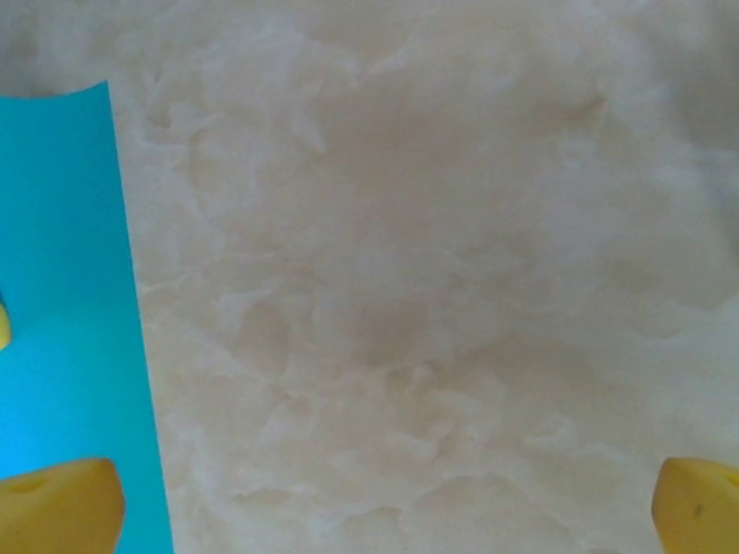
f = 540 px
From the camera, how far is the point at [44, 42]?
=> 24.7cm or so.
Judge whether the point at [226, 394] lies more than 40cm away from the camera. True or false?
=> false
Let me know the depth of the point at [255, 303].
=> That's 18.4cm.
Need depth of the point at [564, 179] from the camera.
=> About 14.7cm.
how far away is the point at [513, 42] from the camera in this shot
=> It's 15.7cm away.
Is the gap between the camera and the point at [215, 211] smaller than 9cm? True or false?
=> false
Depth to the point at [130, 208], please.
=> Somewhere near 21.3cm.
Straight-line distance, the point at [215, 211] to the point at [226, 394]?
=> About 6.5cm, straight-line.
